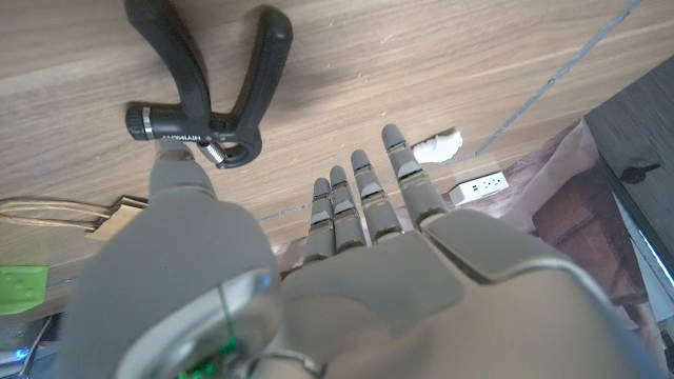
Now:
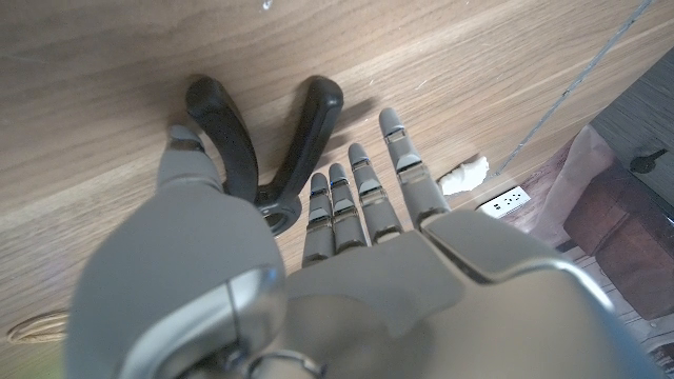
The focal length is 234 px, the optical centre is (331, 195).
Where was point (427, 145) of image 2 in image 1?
[397, 107]
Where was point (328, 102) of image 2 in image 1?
[275, 35]
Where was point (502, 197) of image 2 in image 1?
[482, 180]
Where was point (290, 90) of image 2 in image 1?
[240, 16]
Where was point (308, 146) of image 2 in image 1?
[258, 79]
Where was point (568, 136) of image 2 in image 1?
[555, 129]
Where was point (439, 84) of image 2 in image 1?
[407, 42]
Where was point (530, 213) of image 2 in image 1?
[505, 200]
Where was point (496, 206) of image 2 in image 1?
[474, 187]
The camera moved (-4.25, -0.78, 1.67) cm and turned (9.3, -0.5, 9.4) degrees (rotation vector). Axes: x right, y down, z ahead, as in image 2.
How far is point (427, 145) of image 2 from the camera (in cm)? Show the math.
Match in image 1: (397, 107)
Lens distortion: small, but non-square pixels can throw off triangulation
Depth by eye ≈ 26.6 cm
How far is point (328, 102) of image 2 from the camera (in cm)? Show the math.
Match in image 1: (275, 35)
Lens distortion: small, but non-square pixels can throw off triangulation
Depth by eye ≈ 13.4 cm
